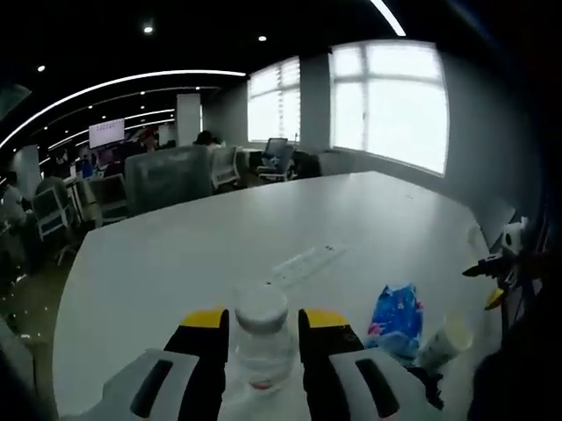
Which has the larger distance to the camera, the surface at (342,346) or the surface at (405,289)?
the surface at (405,289)
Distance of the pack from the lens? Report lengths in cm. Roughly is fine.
23 centimeters
